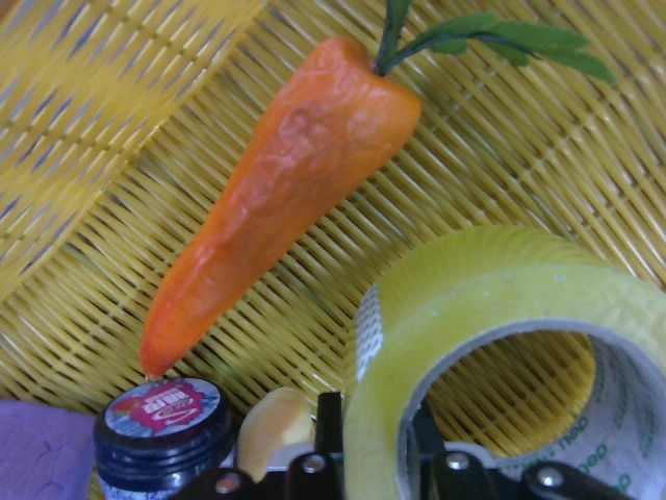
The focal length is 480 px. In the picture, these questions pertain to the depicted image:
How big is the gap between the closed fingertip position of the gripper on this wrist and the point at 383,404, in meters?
0.035

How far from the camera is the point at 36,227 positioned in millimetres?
170

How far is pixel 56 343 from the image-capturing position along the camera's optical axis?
0.198m

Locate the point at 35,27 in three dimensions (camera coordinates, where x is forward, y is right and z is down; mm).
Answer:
(114, -73, -53)

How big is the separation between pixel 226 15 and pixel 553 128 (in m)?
0.121

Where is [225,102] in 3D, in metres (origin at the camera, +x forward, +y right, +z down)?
(0.175, -0.041, -0.052)

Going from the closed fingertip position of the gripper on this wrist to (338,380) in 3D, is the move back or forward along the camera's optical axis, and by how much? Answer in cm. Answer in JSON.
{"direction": "forward", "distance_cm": 4.1}

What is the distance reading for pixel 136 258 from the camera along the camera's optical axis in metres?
0.189

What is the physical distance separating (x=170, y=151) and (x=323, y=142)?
6.9 centimetres

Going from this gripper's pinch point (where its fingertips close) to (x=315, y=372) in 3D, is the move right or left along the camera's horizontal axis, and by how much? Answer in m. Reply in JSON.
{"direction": "left", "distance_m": 0.021}

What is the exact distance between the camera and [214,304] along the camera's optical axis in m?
0.172

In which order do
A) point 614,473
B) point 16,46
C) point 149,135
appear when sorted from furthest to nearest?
point 149,135
point 614,473
point 16,46

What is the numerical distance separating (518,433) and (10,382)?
21.7 centimetres

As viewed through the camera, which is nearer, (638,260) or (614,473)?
(614,473)

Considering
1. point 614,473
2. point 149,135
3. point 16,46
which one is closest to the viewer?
point 16,46

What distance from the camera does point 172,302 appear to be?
17.0 centimetres

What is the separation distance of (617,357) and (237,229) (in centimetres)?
12.9

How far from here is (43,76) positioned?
12.6 cm

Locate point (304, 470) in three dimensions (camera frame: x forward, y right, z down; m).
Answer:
(0.110, -0.008, 0.051)

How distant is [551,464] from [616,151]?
0.122 m

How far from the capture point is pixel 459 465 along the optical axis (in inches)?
4.37

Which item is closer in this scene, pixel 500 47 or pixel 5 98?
pixel 5 98

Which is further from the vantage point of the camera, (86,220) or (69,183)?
(86,220)

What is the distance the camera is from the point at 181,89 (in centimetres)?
17.1

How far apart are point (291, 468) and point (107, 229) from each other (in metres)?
0.123

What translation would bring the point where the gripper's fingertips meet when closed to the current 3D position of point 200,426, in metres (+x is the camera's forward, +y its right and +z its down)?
(0.009, -0.060, 0.003)

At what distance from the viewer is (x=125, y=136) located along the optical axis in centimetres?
16.9
